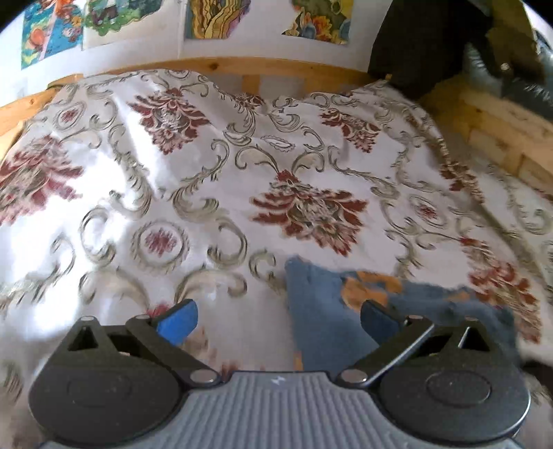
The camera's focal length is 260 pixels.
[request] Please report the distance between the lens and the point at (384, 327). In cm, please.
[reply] around 10.1 cm
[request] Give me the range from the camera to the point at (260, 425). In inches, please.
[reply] around 1.7 in
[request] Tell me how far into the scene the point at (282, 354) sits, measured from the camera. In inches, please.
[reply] around 7.1 in
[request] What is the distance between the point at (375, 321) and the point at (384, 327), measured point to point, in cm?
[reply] around 1.1 cm
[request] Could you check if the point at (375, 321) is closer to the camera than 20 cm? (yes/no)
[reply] yes
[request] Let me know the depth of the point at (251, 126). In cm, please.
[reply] around 46.1 cm
